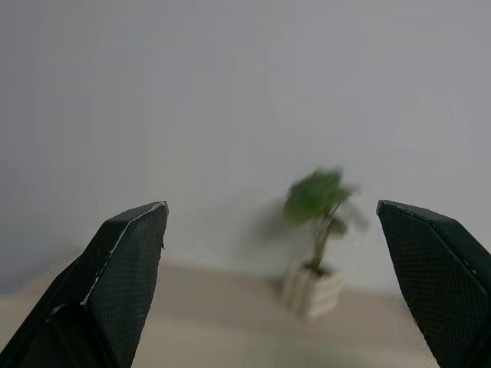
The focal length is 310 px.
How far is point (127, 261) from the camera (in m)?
0.071
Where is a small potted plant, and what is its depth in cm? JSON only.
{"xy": [312, 285], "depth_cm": 54.7}
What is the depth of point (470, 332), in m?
0.062
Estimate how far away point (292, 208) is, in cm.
53.9
